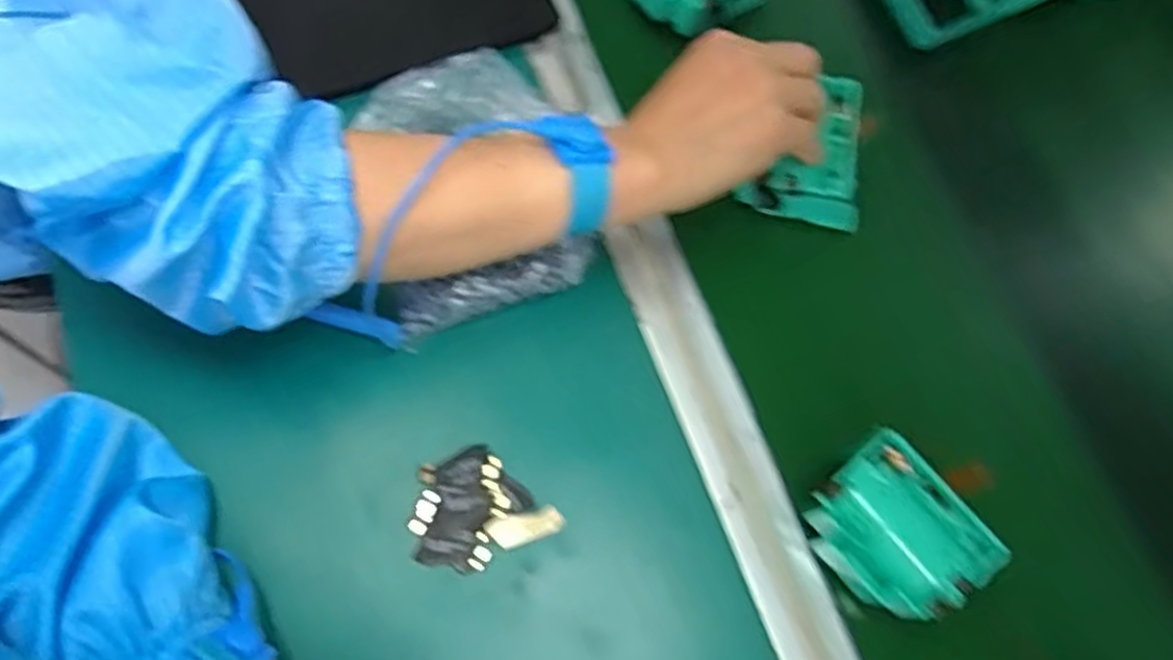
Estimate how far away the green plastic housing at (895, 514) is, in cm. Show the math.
Endpoints: (834, 473), (963, 606)
Actual size ~ 9.0 cm
Apparent size = sqrt((963 - 834)**2 + (606 - 473)**2) = 185 px
Focal length ~ 800 px
Depth = focal length * actual size / apparent size = 800 * 9.0 / 185 = 38.9 cm
